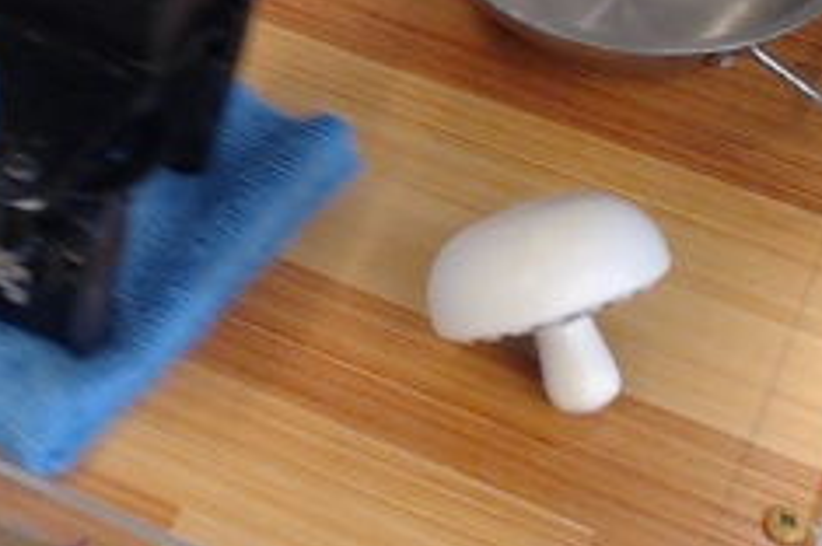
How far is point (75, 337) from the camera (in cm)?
40.4
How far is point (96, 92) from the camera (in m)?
0.380
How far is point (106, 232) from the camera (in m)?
0.378
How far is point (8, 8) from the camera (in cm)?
38.8
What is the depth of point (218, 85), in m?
0.438
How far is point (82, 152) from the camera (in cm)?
37.0
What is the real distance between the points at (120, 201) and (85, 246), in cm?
1.0
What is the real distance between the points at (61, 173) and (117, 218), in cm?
2.1
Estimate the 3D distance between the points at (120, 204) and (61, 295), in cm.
3.3
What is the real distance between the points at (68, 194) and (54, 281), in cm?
2.2
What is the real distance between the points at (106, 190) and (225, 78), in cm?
6.4
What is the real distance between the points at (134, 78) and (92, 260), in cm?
3.4
